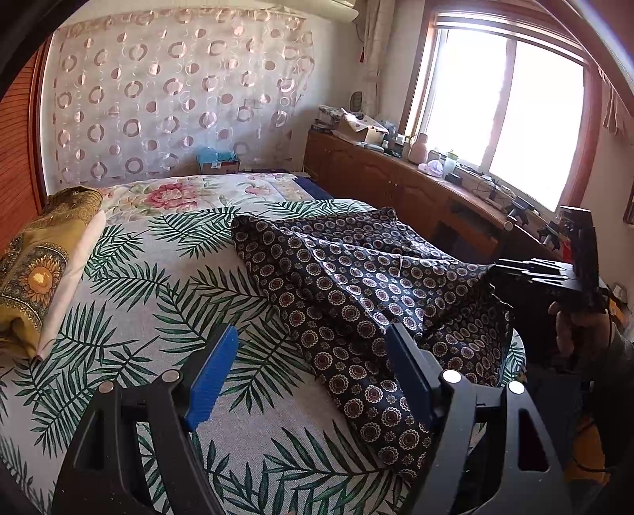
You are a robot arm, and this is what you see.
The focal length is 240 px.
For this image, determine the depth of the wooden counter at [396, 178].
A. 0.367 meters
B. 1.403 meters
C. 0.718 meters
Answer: B
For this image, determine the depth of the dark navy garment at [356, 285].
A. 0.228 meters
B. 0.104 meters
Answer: A
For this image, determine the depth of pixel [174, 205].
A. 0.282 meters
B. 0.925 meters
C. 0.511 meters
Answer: B
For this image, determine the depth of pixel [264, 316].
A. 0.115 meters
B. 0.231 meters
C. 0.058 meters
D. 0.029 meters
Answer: B
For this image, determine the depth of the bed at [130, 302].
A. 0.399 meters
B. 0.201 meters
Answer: B
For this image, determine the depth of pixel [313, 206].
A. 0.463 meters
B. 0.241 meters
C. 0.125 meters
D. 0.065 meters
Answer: A
